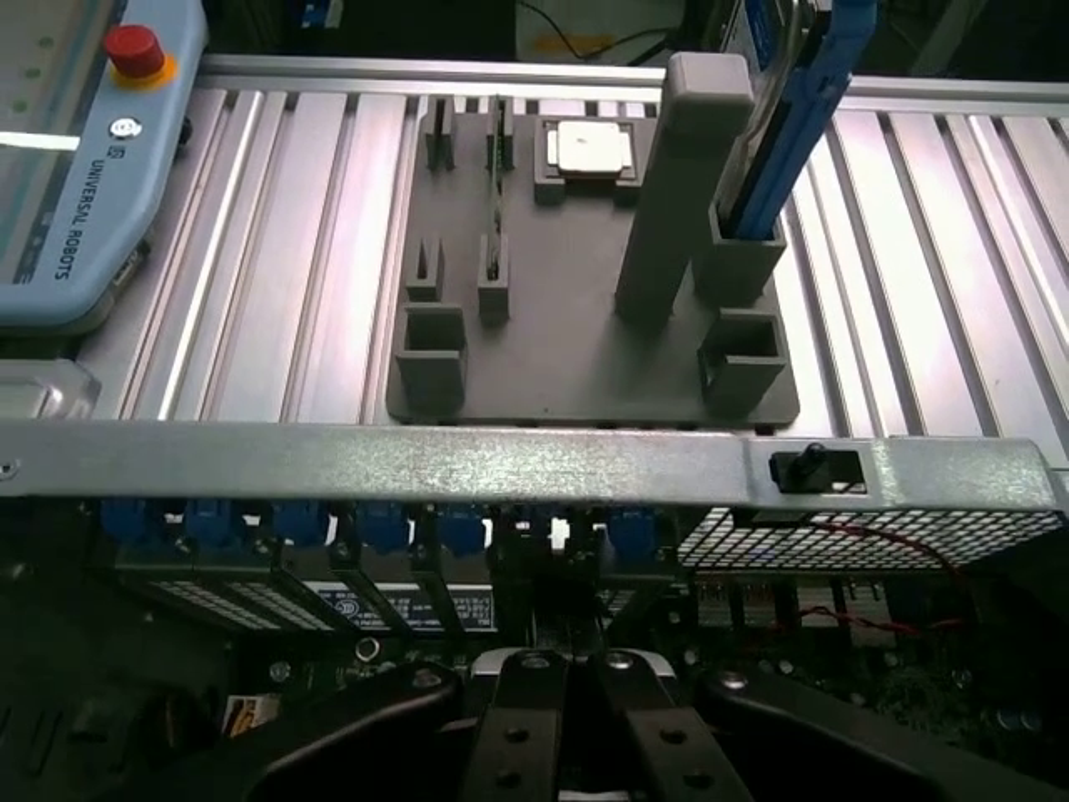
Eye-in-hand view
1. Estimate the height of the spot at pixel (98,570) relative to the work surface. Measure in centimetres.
12.7 cm
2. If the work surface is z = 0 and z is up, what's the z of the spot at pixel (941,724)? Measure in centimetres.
2.3 cm
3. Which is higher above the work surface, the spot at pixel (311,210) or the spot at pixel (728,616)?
the spot at pixel (728,616)
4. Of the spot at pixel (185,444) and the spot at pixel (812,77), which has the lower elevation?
the spot at pixel (812,77)
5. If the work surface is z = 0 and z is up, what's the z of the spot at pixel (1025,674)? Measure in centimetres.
2.3 cm
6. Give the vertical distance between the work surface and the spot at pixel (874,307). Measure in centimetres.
0.0 cm
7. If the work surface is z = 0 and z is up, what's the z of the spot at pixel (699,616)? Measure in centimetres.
3.7 cm
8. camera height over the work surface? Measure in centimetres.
29.8 cm
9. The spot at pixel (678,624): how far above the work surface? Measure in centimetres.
2.9 cm
